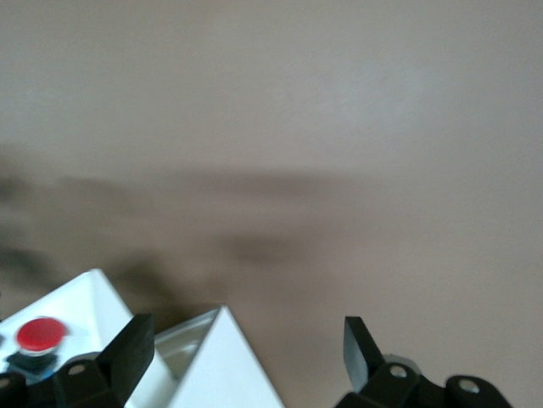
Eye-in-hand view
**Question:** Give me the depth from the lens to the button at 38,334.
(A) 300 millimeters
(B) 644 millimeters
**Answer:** (A) 300 millimeters

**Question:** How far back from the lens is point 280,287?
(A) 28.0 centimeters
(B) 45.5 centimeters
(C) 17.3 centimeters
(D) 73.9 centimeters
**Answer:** (B) 45.5 centimeters

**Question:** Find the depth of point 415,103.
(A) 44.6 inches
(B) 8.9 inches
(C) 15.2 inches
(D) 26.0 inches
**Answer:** (C) 15.2 inches

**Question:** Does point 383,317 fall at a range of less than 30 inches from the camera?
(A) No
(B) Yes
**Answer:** (B) Yes

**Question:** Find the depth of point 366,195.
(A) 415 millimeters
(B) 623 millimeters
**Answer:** (A) 415 millimeters

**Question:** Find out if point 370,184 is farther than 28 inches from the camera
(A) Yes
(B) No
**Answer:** (B) No

